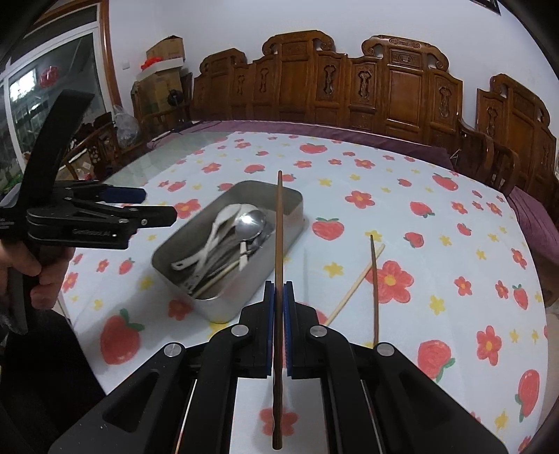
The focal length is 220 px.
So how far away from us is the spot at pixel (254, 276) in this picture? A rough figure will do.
Approx. 24 centimetres
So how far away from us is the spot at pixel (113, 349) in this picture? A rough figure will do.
Approx. 19 centimetres
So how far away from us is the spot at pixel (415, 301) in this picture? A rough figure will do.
Approx. 22 centimetres
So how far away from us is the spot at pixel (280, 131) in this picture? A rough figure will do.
Approx. 112 centimetres
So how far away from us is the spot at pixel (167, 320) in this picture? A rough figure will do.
Approx. 23 centimetres
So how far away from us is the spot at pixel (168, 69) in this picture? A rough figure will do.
Approx. 134 centimetres
